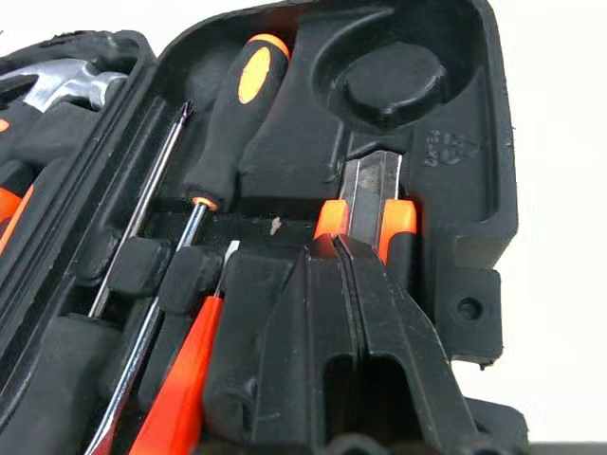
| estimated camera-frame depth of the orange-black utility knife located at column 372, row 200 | 11.3 cm |
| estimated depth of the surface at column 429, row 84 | 13.0 cm |
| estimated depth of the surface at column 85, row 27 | 27.6 cm |
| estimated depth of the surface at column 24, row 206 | 14.3 cm |
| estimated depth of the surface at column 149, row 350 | 11.1 cm |
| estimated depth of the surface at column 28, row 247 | 13.2 cm |
